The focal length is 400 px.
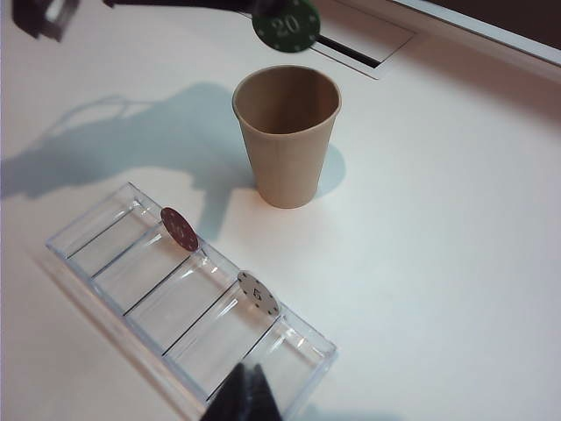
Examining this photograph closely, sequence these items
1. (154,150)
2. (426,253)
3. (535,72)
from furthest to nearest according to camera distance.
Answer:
1. (535,72)
2. (154,150)
3. (426,253)

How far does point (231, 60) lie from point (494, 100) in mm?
286

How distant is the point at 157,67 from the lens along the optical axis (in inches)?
17.79

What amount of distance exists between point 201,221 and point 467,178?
234 mm

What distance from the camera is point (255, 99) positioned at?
30.1 centimetres

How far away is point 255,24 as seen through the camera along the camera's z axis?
22.4cm

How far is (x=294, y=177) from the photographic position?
0.298m

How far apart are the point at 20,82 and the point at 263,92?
0.311m

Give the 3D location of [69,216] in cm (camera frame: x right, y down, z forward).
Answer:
(-17.9, 0.6, 33.3)

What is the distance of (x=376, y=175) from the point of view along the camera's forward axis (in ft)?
1.164

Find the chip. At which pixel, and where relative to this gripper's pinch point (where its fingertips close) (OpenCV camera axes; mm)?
[287,23], offset (10, -140, 125)

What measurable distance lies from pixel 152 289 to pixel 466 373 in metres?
0.221

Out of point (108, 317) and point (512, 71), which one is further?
point (512, 71)

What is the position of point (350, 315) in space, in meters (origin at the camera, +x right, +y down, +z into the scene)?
(0.045, 0.074, 0.280)

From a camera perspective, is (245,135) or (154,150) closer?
(245,135)

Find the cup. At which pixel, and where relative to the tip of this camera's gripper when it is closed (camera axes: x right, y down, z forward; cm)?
[288, 139], offset (1.1, -8.2, 16.2)

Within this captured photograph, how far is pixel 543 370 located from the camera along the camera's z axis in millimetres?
257

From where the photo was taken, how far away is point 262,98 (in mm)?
307

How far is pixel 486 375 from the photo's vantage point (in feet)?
0.838
